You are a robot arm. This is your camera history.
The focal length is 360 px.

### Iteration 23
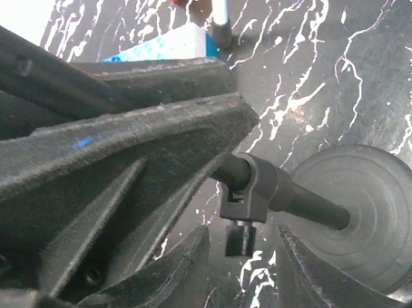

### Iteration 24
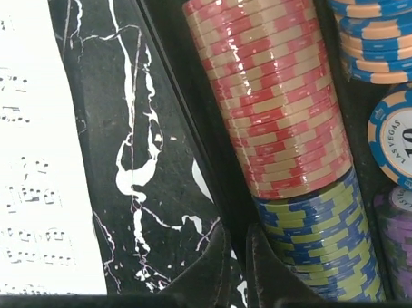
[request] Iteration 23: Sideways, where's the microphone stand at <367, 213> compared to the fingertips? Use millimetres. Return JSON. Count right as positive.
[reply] {"right_mm": 86}
